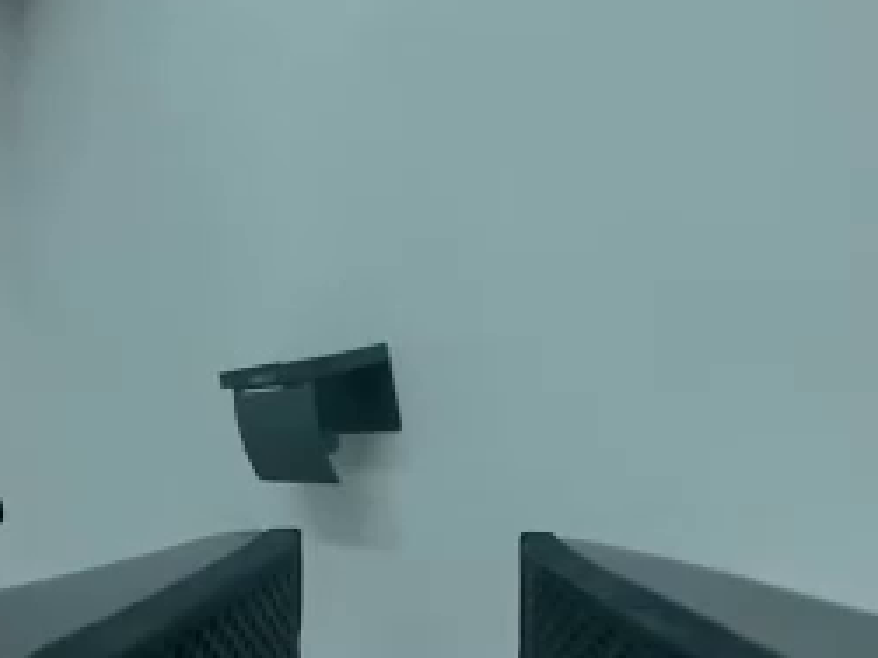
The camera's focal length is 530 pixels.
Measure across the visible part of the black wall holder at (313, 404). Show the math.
Real size: about 17.6 cm
Edge pixels: (241, 433), (396, 405)
Apparent size = sqrt((396 - 241)^2 + (433 - 405)^2) = 158 px
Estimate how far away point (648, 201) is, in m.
0.429
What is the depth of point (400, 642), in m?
0.573
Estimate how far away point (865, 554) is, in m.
0.317
